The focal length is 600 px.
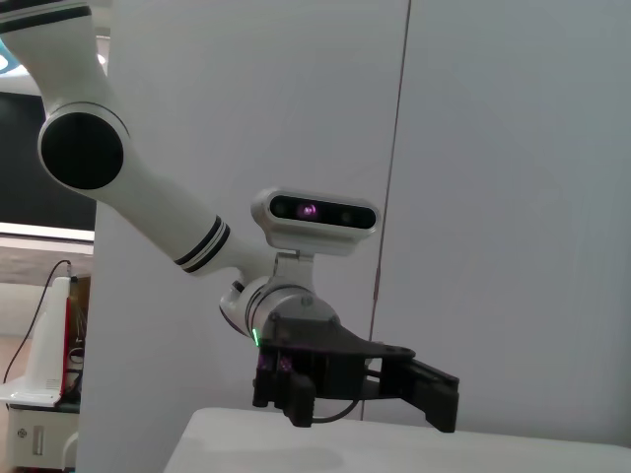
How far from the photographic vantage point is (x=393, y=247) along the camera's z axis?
0.76 meters

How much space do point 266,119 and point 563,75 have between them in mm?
370

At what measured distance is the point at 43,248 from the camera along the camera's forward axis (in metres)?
4.13

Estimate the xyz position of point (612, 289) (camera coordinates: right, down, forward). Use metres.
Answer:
(0.377, 0.066, 0.782)

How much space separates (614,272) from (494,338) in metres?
0.18

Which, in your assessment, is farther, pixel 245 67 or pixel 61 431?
pixel 61 431

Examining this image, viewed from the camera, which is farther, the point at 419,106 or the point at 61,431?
the point at 61,431

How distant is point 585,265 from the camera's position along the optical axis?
777mm

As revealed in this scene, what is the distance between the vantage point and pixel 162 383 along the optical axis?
2.554 feet

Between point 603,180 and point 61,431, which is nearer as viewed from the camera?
point 603,180

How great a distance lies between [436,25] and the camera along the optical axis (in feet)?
2.40

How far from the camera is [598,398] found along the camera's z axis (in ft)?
2.62

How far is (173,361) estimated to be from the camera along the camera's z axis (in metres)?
0.78

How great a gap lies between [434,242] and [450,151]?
0.12 metres

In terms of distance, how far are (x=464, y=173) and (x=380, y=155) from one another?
110mm

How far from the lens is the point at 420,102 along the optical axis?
0.74 metres

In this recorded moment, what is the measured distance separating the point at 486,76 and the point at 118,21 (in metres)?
0.45

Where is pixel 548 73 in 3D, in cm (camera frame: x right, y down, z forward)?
(27.9, -20.3, 74.2)

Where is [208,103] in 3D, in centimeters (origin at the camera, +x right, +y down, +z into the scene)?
(-14.0, -16.6, 73.7)

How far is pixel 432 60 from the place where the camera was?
2.414ft

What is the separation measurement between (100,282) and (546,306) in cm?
57.5
